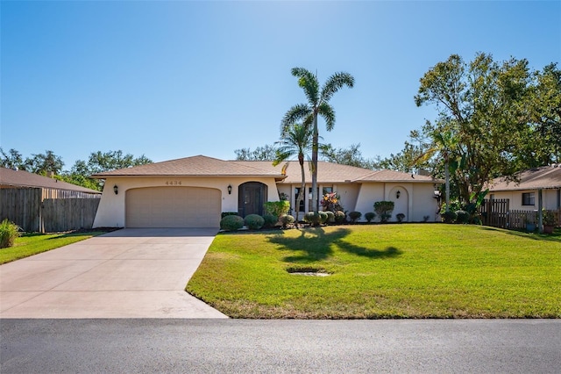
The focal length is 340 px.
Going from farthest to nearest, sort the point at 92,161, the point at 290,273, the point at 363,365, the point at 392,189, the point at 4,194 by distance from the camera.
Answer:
the point at 92,161, the point at 392,189, the point at 4,194, the point at 290,273, the point at 363,365

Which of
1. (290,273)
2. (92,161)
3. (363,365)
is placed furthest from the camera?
(92,161)

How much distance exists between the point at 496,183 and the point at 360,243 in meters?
20.7

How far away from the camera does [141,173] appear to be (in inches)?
707

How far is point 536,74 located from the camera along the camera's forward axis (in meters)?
23.9

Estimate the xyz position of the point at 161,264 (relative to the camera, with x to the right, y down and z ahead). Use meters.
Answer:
(-3.31, 2.16, 9.61)

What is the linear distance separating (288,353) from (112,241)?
36.9 feet

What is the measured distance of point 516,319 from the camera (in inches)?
219

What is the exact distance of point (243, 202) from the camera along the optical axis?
1961cm

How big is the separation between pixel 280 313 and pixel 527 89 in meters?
22.7

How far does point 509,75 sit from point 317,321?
1987cm

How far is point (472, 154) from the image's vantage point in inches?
843

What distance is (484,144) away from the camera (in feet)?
65.7

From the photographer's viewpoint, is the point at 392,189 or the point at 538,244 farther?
the point at 392,189

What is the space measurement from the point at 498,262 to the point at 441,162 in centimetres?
1478

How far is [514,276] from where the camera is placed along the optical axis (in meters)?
8.05

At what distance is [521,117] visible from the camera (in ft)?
65.0

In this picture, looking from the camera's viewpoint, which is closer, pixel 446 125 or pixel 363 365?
pixel 363 365

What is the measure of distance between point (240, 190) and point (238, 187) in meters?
0.46

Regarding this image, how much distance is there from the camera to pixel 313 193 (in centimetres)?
1845

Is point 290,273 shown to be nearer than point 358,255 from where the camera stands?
Yes

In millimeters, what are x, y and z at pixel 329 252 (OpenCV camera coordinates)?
(1607, 2157, 11391)

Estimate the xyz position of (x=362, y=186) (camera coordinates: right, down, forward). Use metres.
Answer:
(5.17, -0.03, 21.73)
